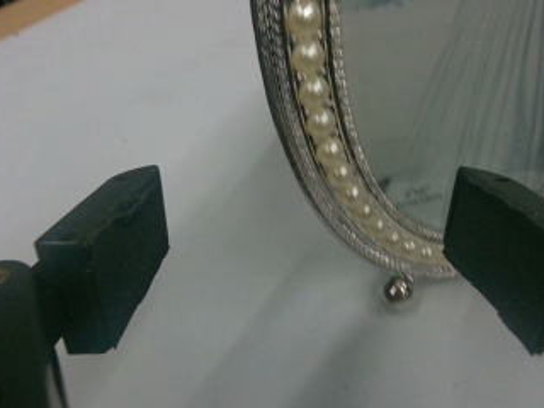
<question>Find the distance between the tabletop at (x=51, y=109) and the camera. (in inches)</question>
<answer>8.4 in</answer>
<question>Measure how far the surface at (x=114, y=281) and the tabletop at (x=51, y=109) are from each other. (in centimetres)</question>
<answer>18.1 cm</answer>
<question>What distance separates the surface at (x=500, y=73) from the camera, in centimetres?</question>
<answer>10.8 cm</answer>
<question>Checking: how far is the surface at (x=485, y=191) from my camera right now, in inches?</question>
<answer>3.2 in</answer>
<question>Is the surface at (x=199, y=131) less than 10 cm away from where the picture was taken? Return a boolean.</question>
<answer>false</answer>
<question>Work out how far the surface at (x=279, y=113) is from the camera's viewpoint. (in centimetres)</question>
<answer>9.1 cm</answer>
